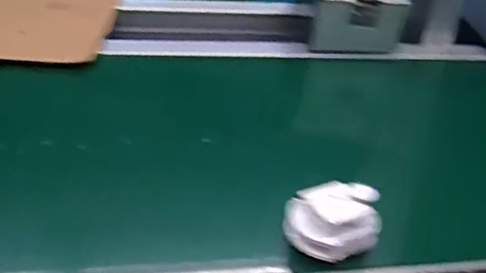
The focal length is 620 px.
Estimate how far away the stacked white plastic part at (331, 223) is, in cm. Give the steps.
Opposite edges: (282, 222), (381, 222)
Physical span ≈ 8.4 cm
Span in pixels = 381 - 282 = 99 px
Depth = focal length × physical span / span in pixels = 620 × 8.4 / 99 = 52.6 cm
